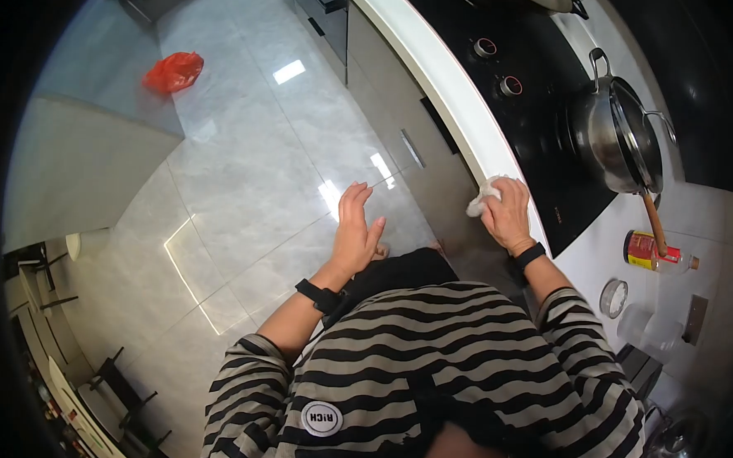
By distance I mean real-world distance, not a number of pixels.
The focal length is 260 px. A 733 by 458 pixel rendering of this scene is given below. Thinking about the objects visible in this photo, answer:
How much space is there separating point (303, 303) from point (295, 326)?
3.7 centimetres

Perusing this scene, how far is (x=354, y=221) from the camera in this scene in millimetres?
387

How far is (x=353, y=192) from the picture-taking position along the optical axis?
40.3cm

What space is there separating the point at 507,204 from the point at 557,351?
26.8 centimetres

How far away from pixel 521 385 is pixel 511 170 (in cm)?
40.5

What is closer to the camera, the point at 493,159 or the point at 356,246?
the point at 356,246

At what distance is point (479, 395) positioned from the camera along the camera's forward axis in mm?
156

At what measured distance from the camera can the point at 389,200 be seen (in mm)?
1215

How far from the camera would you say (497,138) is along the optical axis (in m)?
0.42

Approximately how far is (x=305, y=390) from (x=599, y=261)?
2.454 feet

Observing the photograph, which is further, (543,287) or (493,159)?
(493,159)

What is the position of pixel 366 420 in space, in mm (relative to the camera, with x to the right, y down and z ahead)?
(-3, 148, 157)

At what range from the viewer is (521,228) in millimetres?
400

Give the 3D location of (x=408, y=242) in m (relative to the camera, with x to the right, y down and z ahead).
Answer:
(0.206, 0.068, 1.249)

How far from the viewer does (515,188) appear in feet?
1.28

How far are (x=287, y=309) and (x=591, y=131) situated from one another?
64.1 cm

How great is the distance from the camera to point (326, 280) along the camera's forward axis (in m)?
0.38

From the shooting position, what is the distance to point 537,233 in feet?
1.46

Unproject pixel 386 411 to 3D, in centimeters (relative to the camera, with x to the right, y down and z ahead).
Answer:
(1.3, 14.4, 16.3)

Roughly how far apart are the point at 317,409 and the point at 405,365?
9.3 cm
